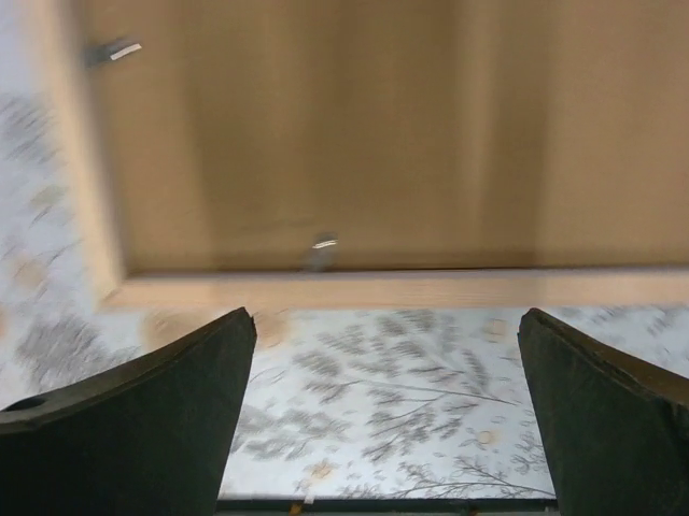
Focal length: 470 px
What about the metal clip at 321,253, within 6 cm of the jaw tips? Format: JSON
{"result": false}
